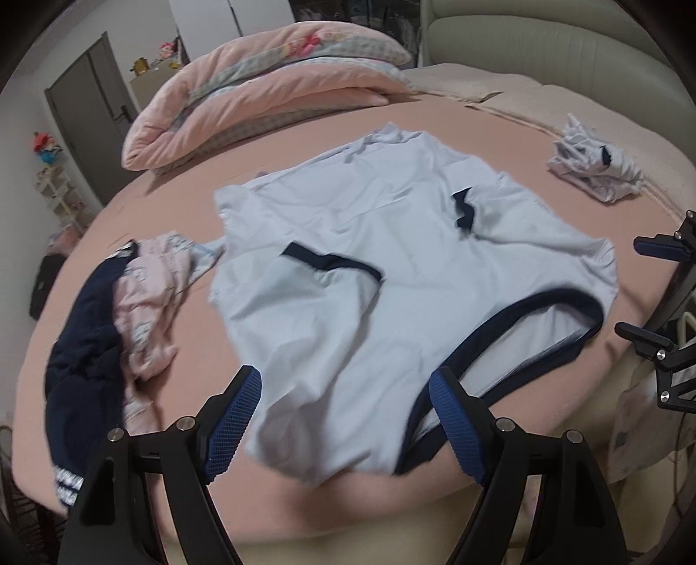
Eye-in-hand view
- how far away is the surface at (x=453, y=274) from the camera in this shot
- approx. 19.8 cm
- By how much does the camera's distance to the surface at (x=142, y=129) exceed its distance to the surface at (x=298, y=229)?
- approx. 23.6 cm
- What depth does the camera see the surface at (x=566, y=325) at?
- approx. 14.8 cm
- Work out whether the surface at (x=195, y=409) or the surface at (x=417, y=463) is the more distant one.
- the surface at (x=195, y=409)
- What depth would a depth sensor at the camera report for the surface at (x=550, y=355)?
- approx. 13.8 cm
- Length of the straight line joining the surface at (x=417, y=463) and the surface at (x=566, y=325)?
- approx. 14.7 cm
- What's the 3D distance the surface at (x=550, y=355) to the surface at (x=298, y=229)?
- approx. 26.5 cm
